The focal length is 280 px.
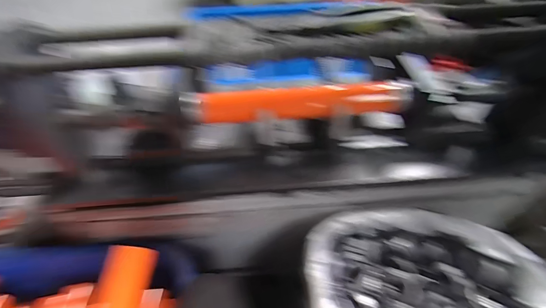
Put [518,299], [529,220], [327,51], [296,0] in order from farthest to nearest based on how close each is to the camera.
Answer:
[296,0] > [529,220] > [518,299] > [327,51]

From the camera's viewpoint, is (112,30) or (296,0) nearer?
(112,30)

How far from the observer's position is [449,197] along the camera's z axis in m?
0.685

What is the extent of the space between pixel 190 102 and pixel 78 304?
524mm

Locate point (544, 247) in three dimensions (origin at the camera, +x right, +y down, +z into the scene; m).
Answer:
(0.950, 0.327, 0.967)

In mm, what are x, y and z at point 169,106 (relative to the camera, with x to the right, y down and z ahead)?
(-183, -84, 490)

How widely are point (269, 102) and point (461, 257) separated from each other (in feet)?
1.627

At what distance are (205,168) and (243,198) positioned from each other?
10.9cm

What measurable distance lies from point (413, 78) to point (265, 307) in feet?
2.338

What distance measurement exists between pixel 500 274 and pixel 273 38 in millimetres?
596

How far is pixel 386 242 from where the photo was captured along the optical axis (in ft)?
1.917

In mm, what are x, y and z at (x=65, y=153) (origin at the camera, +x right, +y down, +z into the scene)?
(-373, 0, 496)

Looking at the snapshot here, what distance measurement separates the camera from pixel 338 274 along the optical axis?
1.824 feet

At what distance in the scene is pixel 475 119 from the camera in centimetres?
57.9

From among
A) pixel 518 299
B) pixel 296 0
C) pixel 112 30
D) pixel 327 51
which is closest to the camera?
pixel 327 51

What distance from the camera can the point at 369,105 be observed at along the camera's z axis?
0.505m

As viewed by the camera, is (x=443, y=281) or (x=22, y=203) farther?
(x=22, y=203)

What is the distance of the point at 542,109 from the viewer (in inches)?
24.83

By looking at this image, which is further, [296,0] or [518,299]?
[296,0]

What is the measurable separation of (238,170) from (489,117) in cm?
56.1

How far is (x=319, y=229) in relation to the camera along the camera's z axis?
52.7cm

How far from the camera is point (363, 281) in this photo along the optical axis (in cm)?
56.9

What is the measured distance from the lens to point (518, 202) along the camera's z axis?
590 millimetres
